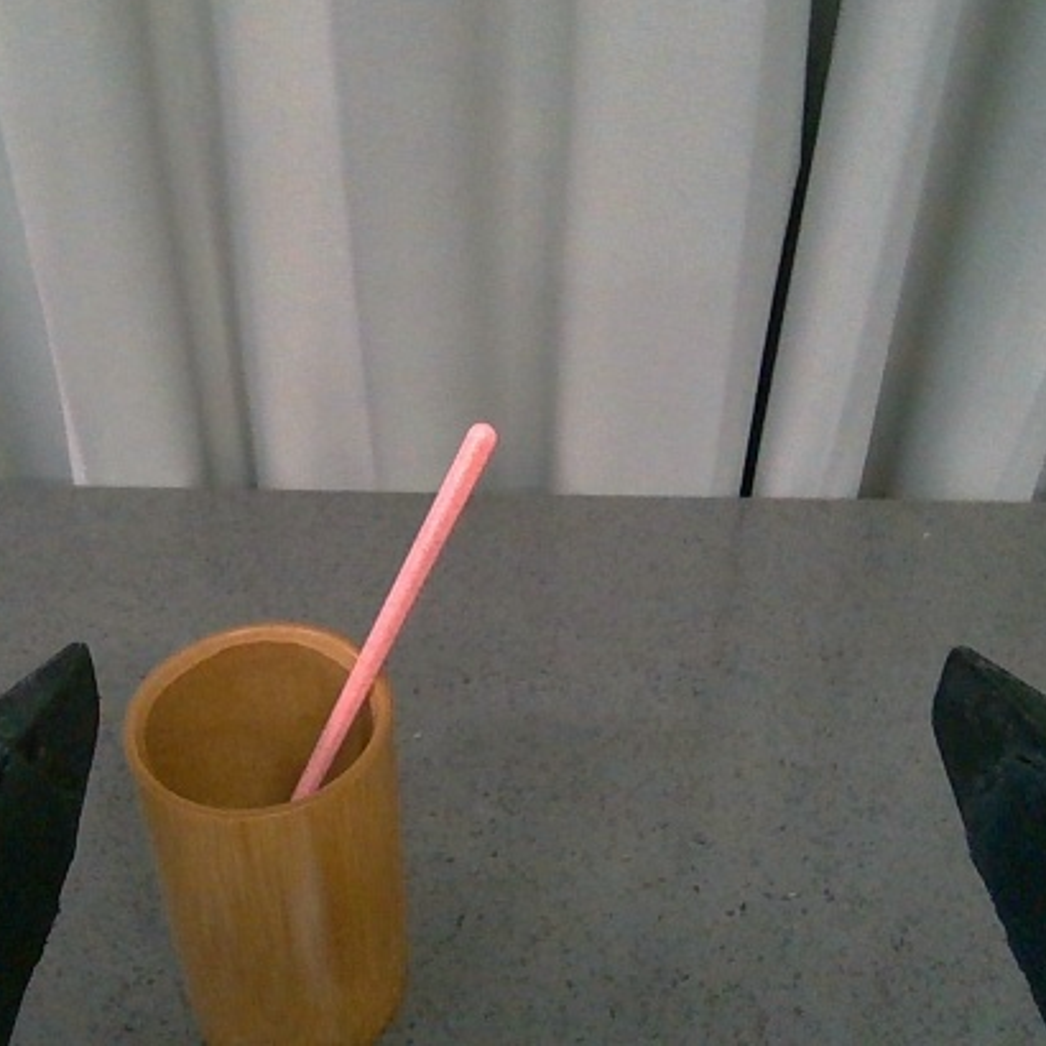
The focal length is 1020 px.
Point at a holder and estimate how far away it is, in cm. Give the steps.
Pixel: (266, 894)
Edge pixels: (152, 844), (399, 828)
Size in pixels = √((399 − 152)² + (844 − 828)²) = 248 px
Physical size ≈ 7.4 cm
Distance from the camera = focal length × physical size / size in pixels = 1020 × 7.4 / 248 = 30.4 cm
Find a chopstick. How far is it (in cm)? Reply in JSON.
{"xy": [399, 588], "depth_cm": 30.8}
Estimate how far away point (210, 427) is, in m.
0.685
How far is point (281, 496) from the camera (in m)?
0.663
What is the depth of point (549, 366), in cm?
64.0
